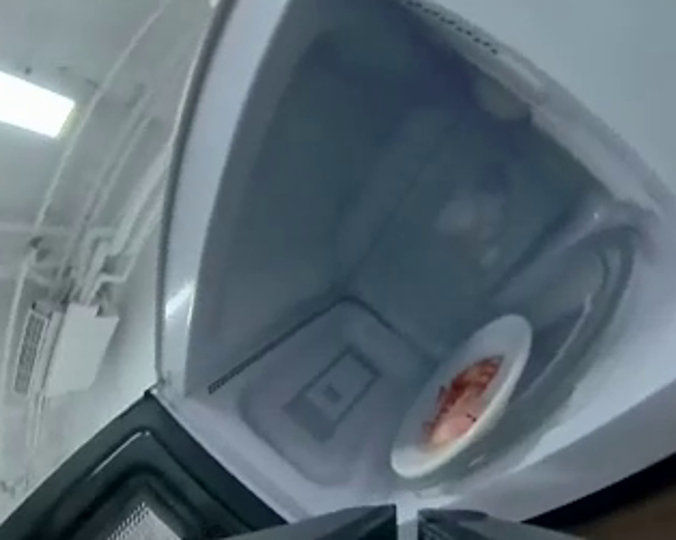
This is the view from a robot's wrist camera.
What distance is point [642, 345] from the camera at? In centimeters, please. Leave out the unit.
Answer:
8.4
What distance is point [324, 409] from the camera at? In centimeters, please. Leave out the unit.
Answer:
31.3
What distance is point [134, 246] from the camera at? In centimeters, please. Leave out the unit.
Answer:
247.5
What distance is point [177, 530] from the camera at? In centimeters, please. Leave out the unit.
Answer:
18.9
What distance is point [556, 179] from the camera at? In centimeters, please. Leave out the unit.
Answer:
27.8
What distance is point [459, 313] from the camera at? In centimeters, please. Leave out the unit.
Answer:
37.2
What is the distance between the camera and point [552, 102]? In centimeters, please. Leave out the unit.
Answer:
9.7
